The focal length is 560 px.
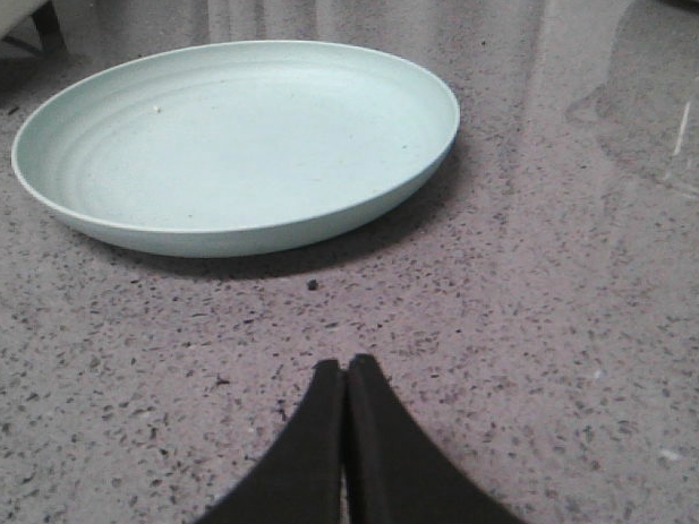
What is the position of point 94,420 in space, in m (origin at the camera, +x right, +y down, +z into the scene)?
(-0.072, 0.045, 0.160)

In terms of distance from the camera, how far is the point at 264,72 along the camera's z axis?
341 millimetres

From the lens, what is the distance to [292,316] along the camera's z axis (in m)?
0.192

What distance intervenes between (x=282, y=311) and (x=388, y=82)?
17.5cm

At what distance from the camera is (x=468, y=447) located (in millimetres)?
153

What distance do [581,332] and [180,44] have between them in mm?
371

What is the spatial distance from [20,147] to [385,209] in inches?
6.29

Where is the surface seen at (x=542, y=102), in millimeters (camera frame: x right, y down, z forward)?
(114, -95, 331)

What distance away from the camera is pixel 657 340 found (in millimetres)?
182

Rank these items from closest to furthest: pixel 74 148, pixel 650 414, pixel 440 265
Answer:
pixel 650 414, pixel 440 265, pixel 74 148

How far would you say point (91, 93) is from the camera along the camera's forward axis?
0.963 ft

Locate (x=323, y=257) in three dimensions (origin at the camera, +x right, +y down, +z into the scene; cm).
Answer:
(-1.0, -0.2, 21.7)

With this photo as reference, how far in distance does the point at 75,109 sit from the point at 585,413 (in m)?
0.269

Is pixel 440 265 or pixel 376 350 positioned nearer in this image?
pixel 376 350

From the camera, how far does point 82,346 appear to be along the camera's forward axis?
0.182 meters

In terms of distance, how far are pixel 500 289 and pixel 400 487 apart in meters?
0.142

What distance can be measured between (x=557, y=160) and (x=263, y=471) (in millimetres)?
244

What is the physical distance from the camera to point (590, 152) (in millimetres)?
281

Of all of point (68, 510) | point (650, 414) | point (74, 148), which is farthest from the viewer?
point (74, 148)

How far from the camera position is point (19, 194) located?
0.256m

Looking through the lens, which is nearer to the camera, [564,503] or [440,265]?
[564,503]

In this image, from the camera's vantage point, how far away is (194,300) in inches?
7.82
